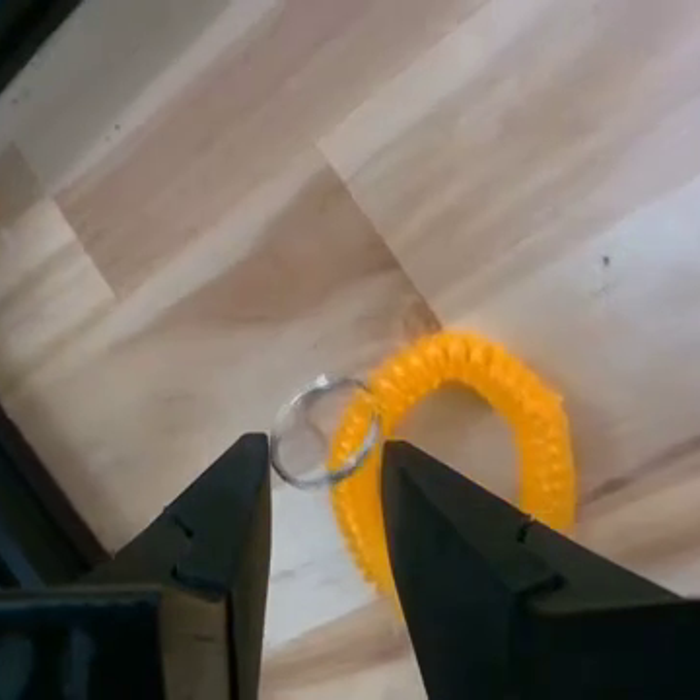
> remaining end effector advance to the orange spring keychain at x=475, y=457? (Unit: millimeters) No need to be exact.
Around 15 mm to go.
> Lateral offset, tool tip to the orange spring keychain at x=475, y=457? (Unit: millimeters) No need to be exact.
That's 30 mm to the right.
